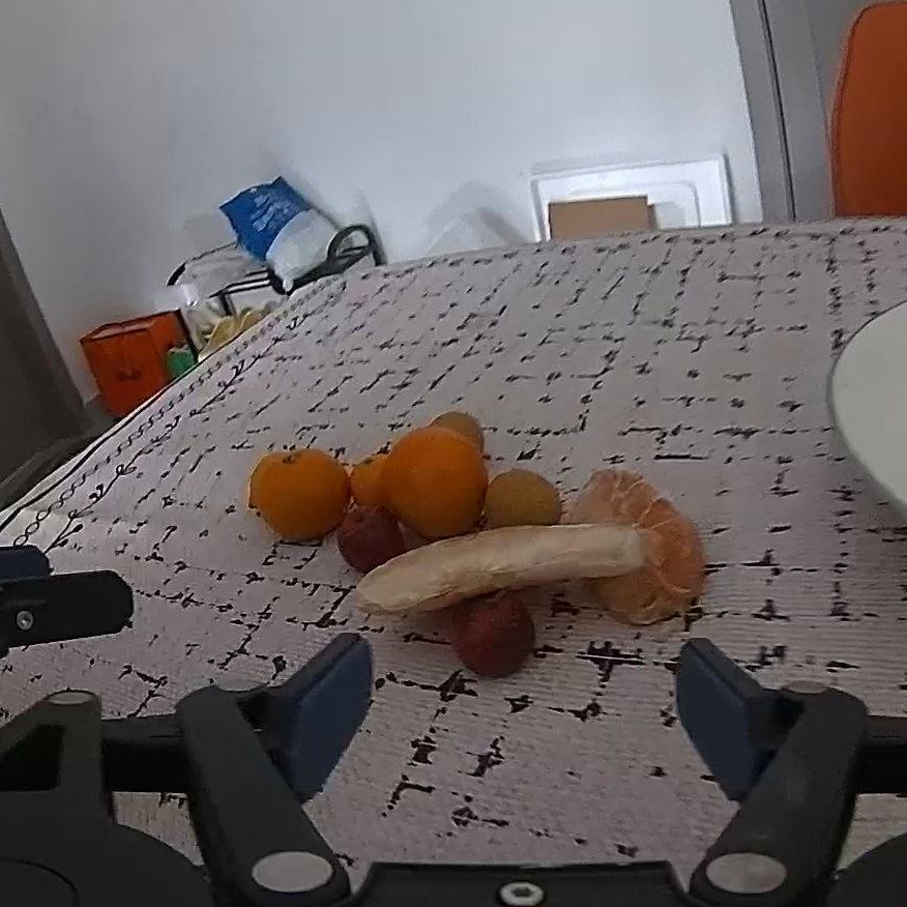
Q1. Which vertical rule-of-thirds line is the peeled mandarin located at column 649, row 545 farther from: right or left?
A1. left

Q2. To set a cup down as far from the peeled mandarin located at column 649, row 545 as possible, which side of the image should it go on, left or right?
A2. left

